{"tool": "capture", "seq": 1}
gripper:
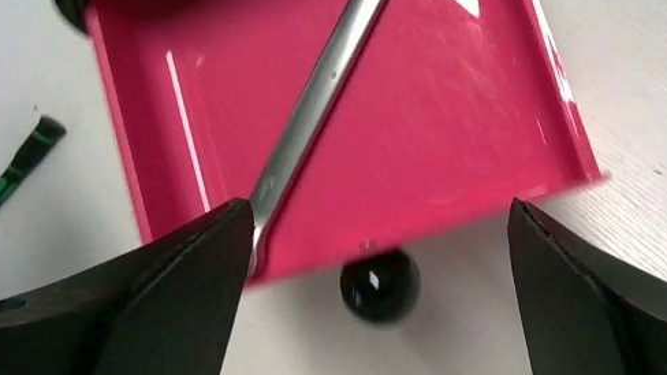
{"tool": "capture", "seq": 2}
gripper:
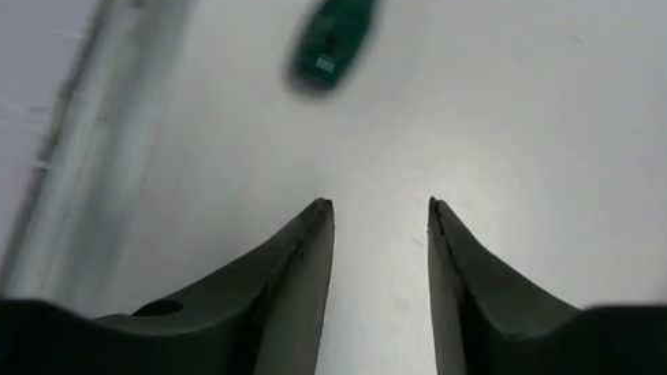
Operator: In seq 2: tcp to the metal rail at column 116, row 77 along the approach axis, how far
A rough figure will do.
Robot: About 4 inches, forward only.
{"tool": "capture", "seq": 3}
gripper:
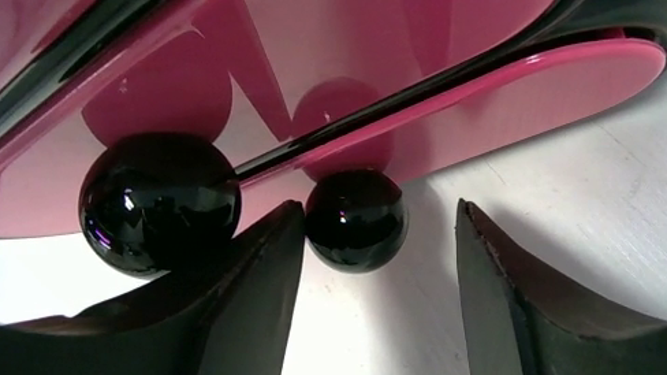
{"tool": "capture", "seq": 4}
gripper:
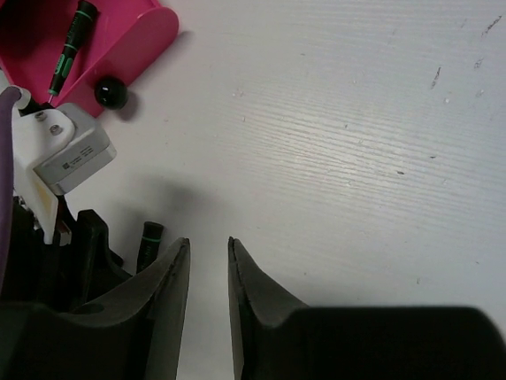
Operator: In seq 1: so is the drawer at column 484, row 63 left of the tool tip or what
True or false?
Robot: False.
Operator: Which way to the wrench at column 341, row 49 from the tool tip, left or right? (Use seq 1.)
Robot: I'd say left.
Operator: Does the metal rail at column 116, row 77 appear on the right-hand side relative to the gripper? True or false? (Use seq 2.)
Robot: False.
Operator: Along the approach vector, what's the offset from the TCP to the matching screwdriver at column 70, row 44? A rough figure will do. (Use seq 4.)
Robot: 10 inches in the pointing direction.
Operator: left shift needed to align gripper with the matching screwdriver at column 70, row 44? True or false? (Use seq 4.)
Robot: True.
